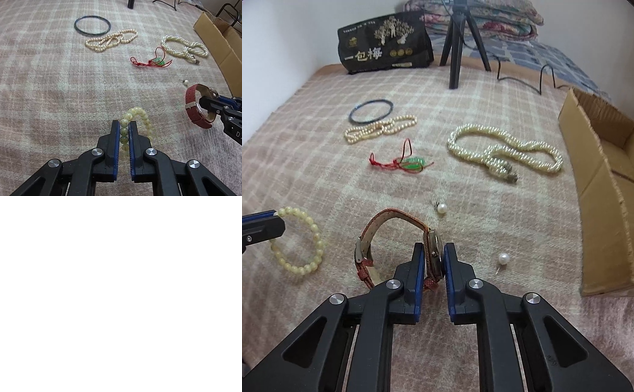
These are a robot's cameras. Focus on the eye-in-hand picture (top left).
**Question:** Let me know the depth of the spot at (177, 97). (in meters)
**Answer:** 0.201 m from the camera.

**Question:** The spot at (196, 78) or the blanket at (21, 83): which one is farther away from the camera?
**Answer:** Looks like the spot at (196, 78).

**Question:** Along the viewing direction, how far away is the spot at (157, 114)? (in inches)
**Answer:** Depth: 7.1 in.

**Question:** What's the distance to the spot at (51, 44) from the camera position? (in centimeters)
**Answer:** The depth is 19.3 cm.

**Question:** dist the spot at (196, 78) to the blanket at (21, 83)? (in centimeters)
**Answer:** 28.7 cm or so.

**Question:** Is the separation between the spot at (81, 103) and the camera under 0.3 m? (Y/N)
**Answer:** Y

